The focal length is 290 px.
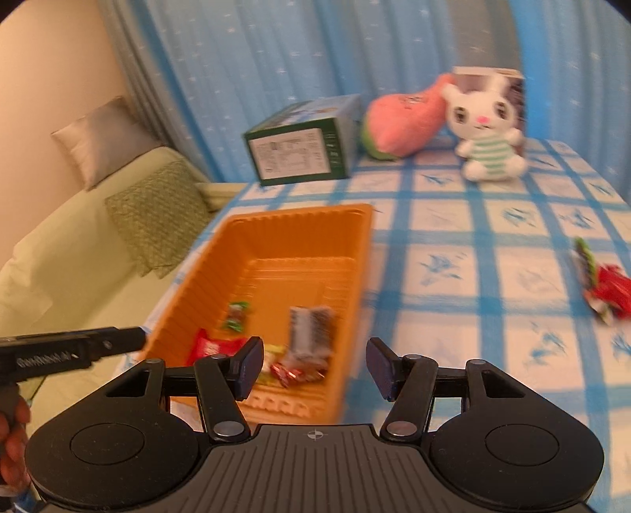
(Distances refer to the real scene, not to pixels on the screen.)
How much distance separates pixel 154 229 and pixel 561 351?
4.140 ft

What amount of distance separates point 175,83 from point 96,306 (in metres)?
1.08

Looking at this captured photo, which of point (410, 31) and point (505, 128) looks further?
point (410, 31)

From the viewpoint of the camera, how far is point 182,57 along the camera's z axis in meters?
0.92

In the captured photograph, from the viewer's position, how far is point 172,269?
112.7 cm

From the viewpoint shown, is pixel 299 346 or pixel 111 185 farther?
pixel 111 185

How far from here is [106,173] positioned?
1029 mm

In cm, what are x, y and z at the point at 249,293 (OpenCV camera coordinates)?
(-8.6, 2.7, 38.7)

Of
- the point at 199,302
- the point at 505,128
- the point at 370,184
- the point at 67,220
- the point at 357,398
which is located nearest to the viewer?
the point at 357,398

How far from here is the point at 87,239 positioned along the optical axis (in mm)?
962

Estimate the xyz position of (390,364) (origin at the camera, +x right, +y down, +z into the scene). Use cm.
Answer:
(2.6, 3.1, 9.6)

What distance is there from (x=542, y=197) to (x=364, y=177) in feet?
1.10

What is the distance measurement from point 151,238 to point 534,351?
1.23m

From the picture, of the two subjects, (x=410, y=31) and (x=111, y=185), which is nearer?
(x=410, y=31)

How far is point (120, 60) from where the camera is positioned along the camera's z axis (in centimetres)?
97.7

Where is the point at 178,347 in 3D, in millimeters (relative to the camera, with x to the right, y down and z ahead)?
(-152, 83, 299)

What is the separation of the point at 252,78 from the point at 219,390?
111.9 cm

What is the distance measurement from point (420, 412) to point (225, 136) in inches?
53.46

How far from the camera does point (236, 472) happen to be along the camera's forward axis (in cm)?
4.4

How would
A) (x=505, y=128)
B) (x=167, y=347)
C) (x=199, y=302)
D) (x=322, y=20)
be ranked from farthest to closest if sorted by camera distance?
(x=322, y=20), (x=505, y=128), (x=199, y=302), (x=167, y=347)

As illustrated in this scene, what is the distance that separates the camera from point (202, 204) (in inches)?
48.42

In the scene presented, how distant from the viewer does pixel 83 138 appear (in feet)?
3.11

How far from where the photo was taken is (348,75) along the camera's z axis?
0.75m
